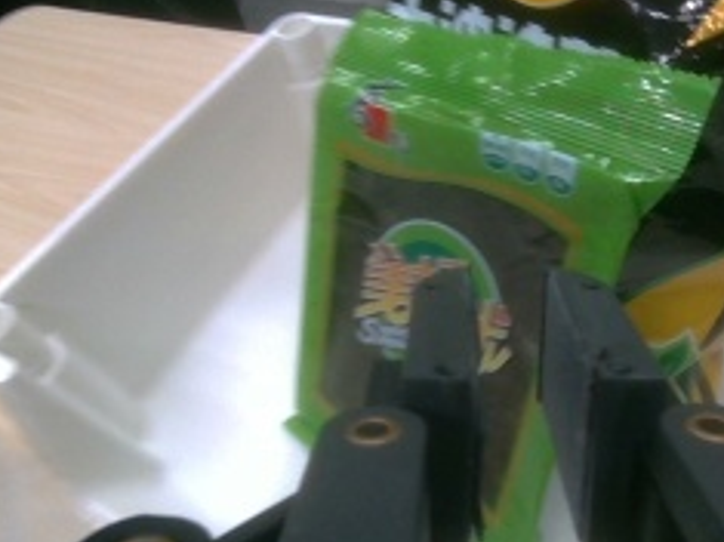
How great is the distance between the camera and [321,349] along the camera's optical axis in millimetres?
235

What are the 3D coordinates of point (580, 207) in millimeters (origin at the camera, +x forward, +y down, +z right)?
(153, -15, 52)

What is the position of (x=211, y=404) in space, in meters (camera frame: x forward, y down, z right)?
(0.280, 0.054, -0.060)

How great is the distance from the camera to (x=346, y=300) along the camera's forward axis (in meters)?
0.22

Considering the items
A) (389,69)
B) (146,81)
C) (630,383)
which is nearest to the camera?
(630,383)

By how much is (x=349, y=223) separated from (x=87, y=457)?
0.12m

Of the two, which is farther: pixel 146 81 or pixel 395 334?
pixel 146 81

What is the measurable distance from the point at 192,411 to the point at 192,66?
0.889 feet

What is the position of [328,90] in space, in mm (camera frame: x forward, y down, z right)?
(204, -54, -9)

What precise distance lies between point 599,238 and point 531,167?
2.4 cm

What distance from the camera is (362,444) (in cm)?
6.8

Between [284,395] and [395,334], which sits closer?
[395,334]

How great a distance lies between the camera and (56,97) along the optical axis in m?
0.48

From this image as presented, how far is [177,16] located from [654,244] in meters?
1.52

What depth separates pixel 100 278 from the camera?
259mm

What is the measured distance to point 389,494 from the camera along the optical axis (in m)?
0.06

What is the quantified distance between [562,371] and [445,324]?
0.02 meters

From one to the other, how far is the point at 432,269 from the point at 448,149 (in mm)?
36

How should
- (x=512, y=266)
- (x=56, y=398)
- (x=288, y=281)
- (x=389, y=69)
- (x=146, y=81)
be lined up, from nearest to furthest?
(x=512, y=266) < (x=389, y=69) < (x=56, y=398) < (x=288, y=281) < (x=146, y=81)

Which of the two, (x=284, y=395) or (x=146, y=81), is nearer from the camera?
(x=284, y=395)

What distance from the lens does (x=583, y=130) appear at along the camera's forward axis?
0.501 ft

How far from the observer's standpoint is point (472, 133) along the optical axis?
169mm

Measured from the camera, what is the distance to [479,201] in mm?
175
